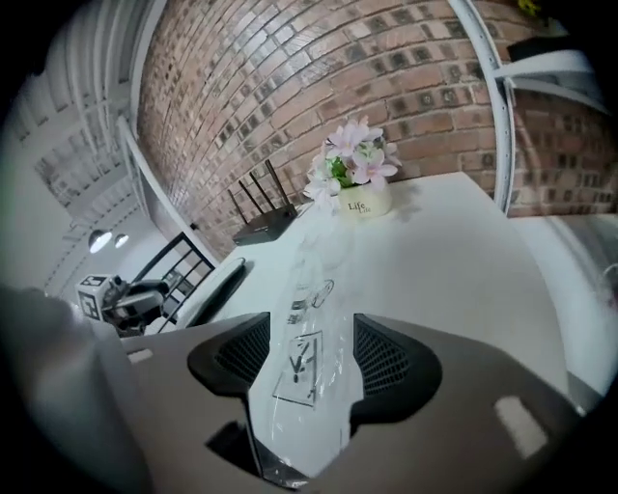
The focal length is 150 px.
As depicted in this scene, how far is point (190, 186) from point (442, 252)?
1.492 meters

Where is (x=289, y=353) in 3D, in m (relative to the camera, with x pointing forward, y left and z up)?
(0.161, 0.029, -0.144)

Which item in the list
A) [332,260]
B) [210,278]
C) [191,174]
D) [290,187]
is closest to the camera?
[332,260]

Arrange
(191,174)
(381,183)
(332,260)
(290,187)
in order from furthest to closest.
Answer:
1. (191,174)
2. (290,187)
3. (332,260)
4. (381,183)

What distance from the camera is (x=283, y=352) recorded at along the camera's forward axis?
16.5 cm

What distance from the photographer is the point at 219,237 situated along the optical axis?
133.4cm

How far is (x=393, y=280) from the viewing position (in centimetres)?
17.9

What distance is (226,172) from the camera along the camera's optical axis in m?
0.679

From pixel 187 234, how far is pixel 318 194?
1.640 m

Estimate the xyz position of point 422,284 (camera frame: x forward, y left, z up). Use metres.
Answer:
(0.154, -0.140, -0.052)

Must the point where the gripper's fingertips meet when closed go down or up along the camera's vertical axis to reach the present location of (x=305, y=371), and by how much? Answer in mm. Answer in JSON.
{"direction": "down", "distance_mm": 96}

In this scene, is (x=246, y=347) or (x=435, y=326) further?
(x=435, y=326)

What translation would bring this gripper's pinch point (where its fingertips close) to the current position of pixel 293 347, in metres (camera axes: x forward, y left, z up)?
(0.060, 0.017, -0.085)

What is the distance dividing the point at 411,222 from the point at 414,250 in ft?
0.247

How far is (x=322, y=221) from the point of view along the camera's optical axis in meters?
0.411

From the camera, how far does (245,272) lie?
377 mm

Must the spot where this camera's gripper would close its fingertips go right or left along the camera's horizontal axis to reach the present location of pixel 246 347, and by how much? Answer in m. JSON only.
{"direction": "left", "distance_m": 0.029}

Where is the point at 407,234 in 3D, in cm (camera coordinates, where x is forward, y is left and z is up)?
(22.7, -16.7, 1.5)

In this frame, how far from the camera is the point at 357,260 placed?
23.9 centimetres

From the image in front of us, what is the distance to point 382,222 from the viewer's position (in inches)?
11.15

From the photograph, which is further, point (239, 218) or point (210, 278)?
point (239, 218)

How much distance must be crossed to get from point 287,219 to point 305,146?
10.37 inches

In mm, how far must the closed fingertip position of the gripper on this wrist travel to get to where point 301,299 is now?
125

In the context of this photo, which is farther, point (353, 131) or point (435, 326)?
point (353, 131)

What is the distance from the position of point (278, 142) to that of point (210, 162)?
0.522 metres

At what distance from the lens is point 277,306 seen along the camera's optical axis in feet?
0.774

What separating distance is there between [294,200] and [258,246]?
0.901ft
